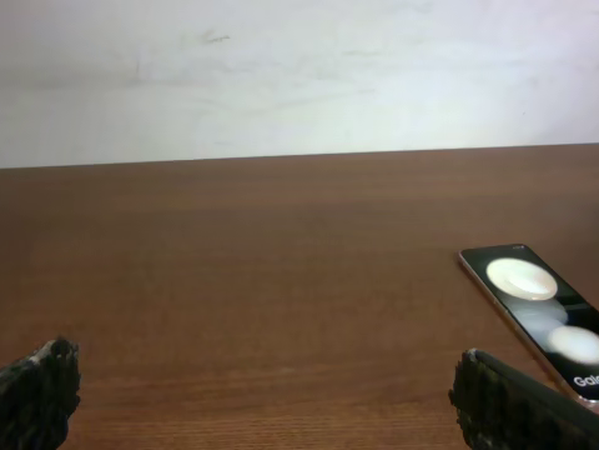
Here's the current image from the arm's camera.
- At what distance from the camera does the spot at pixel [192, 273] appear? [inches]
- About 15.3 inches
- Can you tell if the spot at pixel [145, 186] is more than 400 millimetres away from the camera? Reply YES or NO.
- YES
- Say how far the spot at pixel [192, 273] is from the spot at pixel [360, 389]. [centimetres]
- About 19.2 centimetres
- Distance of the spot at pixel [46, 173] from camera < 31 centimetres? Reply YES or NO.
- NO
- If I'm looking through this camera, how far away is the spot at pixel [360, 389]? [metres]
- About 0.284 metres
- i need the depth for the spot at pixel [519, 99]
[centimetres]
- About 61.0 centimetres
